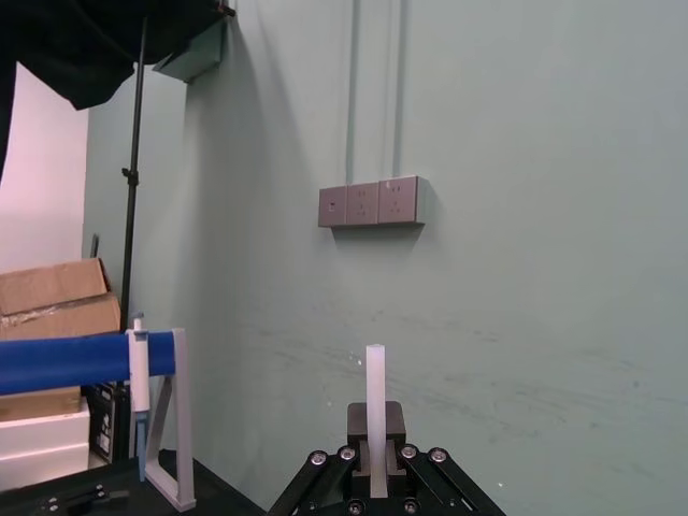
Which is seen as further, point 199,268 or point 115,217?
point 115,217

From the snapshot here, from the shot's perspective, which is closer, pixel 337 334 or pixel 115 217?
pixel 337 334

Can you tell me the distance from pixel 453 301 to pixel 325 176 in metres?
0.433

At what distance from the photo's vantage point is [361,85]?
921 millimetres

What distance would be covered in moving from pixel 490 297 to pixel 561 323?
116 millimetres

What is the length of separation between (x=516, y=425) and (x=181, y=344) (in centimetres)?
55.7

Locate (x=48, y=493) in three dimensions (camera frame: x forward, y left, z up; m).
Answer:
(0.668, 0.476, -0.365)

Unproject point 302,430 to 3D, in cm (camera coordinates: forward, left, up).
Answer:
(101.0, 10.9, -39.7)

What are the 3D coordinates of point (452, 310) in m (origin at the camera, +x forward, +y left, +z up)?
(0.752, -0.184, -0.080)

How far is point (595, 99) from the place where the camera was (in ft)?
1.999

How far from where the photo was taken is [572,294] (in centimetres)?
62.0

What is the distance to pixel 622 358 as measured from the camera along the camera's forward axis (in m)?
0.572

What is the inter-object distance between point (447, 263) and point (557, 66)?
356mm

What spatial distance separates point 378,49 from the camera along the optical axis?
2.921 feet

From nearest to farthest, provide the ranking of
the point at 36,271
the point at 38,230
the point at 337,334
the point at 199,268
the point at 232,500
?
the point at 232,500 < the point at 337,334 < the point at 199,268 < the point at 36,271 < the point at 38,230

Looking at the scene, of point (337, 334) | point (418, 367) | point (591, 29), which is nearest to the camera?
point (591, 29)

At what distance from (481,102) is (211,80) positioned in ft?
3.262

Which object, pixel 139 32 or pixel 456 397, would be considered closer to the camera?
pixel 456 397

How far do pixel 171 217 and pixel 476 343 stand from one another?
1.235 meters

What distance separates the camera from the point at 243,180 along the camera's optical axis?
1225 mm

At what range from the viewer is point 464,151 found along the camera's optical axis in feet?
2.448

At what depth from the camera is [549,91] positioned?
2.137 feet

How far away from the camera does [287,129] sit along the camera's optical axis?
109.3 centimetres
